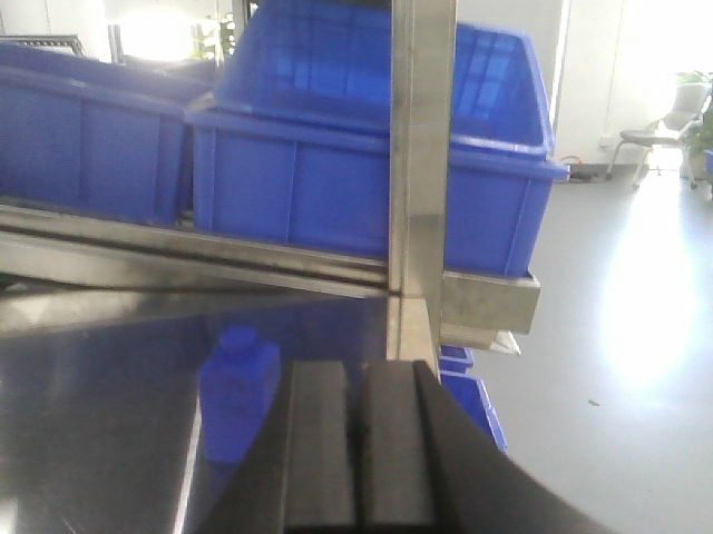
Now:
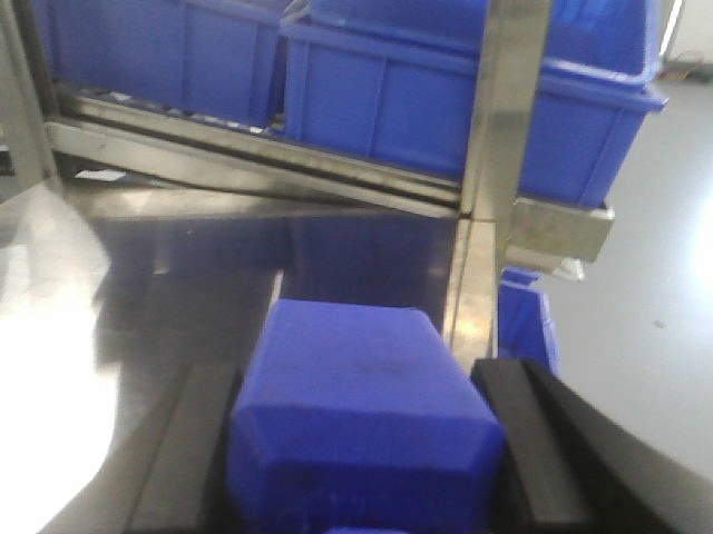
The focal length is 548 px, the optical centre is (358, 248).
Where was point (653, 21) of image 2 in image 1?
[543, 101]
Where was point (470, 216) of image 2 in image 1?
[399, 293]
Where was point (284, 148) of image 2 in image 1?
[196, 239]
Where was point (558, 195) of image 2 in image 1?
[483, 267]
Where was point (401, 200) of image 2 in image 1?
[326, 284]
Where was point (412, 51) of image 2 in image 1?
[324, 134]
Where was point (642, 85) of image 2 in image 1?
[544, 154]
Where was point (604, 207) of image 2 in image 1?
[529, 276]
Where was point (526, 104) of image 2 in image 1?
[441, 174]
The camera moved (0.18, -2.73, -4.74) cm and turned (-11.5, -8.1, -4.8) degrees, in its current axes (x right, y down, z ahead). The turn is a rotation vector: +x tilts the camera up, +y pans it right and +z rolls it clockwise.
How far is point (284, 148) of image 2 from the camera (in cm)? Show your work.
Match in image 1: (196, 239)
Lens distortion: small
Without the rotation = (196, 239) rotated by (11.5, 8.1, 4.8) degrees = (280, 119)
Disparity in y = 119 - 148 = -29 px
Pixels from centre = 119 - 248 = -129 px
Depth = (focal length * move down - pixels from centre * move ahead) / disparity = (548 * (-2.73) - (-129) * (-4.74)) / (-29) = (-1496.04 - 611.46) / (-29) = -2107.5 / (-29) = 72.7 cm
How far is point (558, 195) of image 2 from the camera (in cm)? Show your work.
Match in image 1: (483, 267)
Lens distortion: small
Without the rotation = (483, 267) rotated by (11.5, 8.1, 4.8) degrees = (573, 169)
Disparity in y = 169 - 195 = -26 px
Pixels from centre = 169 - 248 = -79 px
Depth = (focal length * move down - pixels from centre * move ahead) / disparity = (548 * (-2.73) - (-79) * (-4.74)) / (-26) = (-1496.04 - 374.46) / (-26) = -1870.5 / (-26) = 71.9 cm
